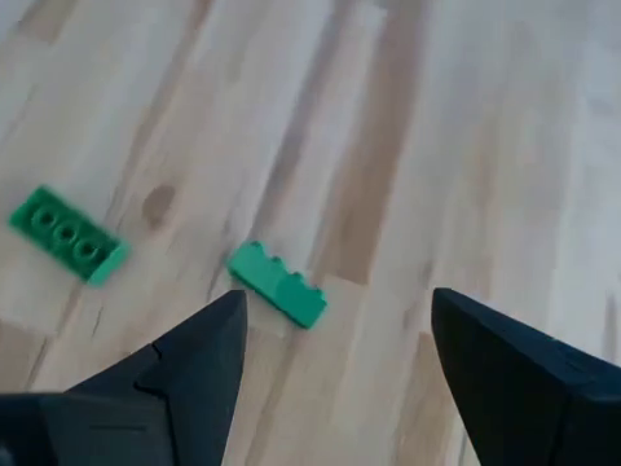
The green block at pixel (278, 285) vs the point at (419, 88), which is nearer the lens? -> The green block at pixel (278, 285), by the look of it.
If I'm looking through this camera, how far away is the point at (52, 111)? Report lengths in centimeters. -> About 29.0 centimeters from the camera.
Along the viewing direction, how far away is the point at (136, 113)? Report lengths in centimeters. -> Roughly 29.8 centimeters.
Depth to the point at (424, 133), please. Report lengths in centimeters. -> Maybe 32.8 centimeters.
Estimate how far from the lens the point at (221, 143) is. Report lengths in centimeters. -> Roughly 30.2 centimeters from the viewpoint.
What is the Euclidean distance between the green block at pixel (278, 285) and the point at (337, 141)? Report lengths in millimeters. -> approx 120 millimeters
